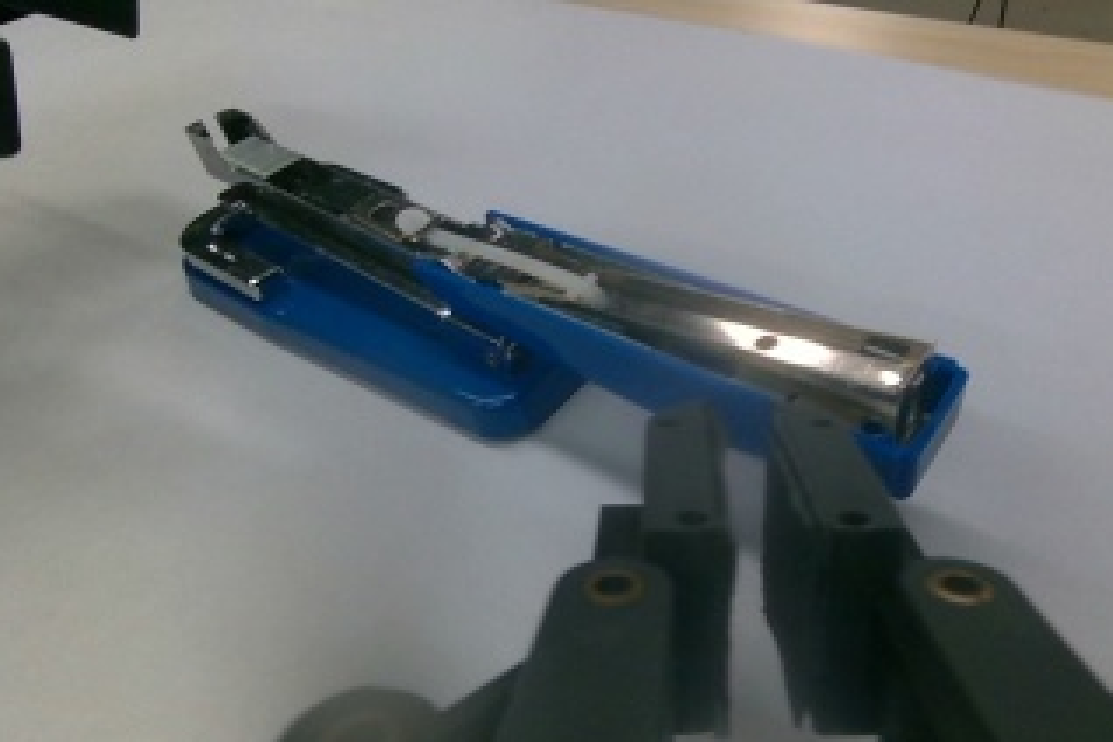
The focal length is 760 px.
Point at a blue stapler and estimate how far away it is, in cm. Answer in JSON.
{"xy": [474, 313], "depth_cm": 16.4}
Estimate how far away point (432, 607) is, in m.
0.142
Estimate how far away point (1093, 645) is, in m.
0.126
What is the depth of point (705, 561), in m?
0.072
